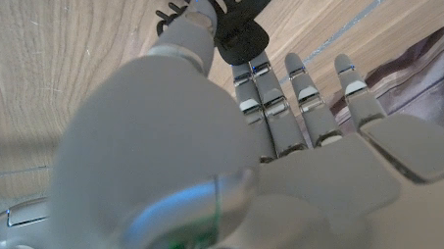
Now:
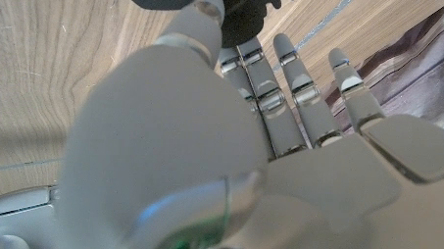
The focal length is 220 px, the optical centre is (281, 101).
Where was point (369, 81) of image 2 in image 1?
[371, 94]
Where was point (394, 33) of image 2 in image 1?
[397, 49]
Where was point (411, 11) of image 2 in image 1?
[414, 29]
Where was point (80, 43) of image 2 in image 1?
[101, 64]
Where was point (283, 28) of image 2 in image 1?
[291, 47]
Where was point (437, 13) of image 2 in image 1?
[440, 31]
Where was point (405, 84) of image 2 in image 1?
[407, 99]
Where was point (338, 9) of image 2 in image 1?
[343, 30]
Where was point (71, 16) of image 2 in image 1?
[95, 42]
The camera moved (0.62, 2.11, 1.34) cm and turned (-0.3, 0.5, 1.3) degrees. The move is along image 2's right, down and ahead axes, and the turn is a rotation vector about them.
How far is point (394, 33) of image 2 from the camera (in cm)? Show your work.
Same point in image 1: (397, 49)
Lens distortion: small, but non-square pixels can throw off triangulation
Depth ≈ 48.8 cm
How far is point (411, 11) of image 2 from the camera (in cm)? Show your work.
Same point in image 1: (414, 29)
Lens distortion: small, but non-square pixels can throw off triangulation
Depth ≈ 42.3 cm
